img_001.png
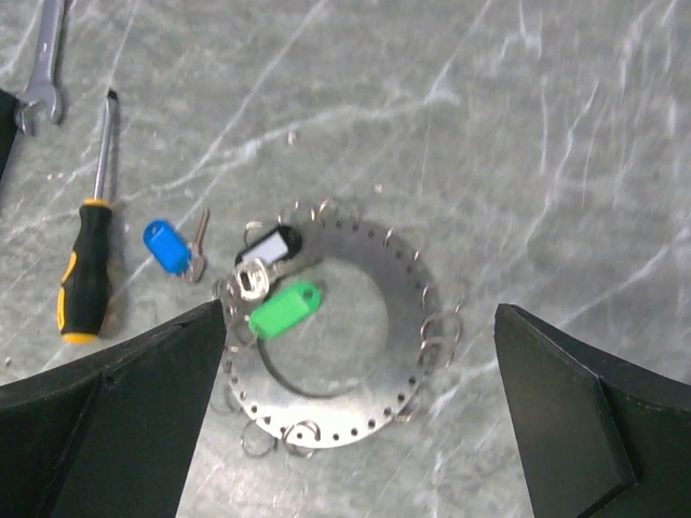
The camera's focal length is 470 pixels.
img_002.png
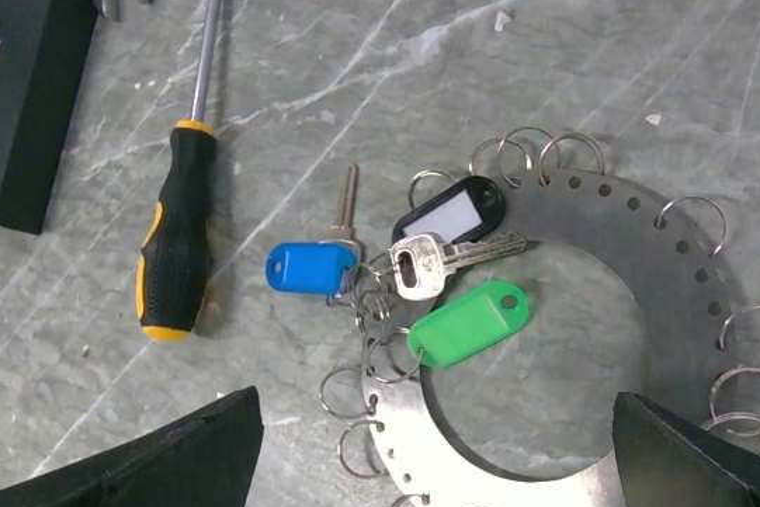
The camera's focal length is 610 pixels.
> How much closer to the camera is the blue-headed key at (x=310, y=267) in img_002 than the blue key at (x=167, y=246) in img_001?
7.1 centimeters
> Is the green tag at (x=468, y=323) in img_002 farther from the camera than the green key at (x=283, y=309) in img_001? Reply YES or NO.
NO
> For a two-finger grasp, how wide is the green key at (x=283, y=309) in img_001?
About 2.3 centimeters
